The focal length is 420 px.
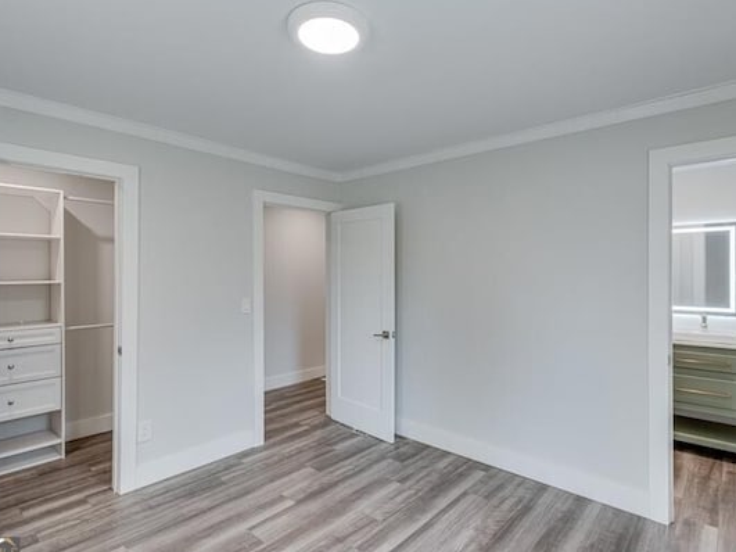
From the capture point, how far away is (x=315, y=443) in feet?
11.7

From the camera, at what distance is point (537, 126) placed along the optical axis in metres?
2.78

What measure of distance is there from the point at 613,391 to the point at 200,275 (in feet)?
9.49

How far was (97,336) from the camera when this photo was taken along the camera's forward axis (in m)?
3.79

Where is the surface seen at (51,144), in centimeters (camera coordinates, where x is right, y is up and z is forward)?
(-184, 76, 249)

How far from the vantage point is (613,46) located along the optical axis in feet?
5.84

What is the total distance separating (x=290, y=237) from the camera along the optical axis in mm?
5455

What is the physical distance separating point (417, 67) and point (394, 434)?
286 cm

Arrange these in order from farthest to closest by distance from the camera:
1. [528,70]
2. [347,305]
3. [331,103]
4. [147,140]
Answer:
[347,305] → [147,140] → [331,103] → [528,70]

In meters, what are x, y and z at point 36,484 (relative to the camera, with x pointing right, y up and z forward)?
(-2.18, -1.37, 2.85)

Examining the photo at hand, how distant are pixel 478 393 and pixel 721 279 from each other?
2.37 meters

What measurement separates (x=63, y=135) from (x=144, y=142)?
0.46m

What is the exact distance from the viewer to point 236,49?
184 centimetres

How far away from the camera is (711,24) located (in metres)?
1.61

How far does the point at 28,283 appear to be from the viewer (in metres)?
3.25

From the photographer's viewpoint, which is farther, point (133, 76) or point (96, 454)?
point (96, 454)

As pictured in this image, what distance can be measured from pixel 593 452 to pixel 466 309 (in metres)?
1.24

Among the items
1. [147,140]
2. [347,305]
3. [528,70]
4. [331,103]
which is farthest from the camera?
[347,305]

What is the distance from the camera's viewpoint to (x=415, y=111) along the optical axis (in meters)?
2.55

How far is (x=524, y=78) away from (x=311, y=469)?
285 centimetres

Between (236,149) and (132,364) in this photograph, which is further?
(236,149)

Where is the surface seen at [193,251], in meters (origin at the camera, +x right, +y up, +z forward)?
(-1.27, 0.18, 3.11)

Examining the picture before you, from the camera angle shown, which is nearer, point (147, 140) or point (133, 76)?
point (133, 76)
